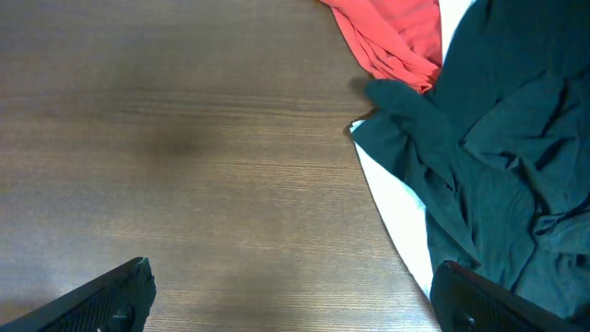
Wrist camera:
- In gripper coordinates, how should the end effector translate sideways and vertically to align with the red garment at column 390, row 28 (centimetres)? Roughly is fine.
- 14 centimetres right, then 7 centimetres up.
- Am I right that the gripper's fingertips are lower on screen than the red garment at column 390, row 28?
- Yes.
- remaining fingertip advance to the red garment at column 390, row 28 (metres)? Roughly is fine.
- About 0.39 metres.
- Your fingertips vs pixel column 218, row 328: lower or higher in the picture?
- Higher.
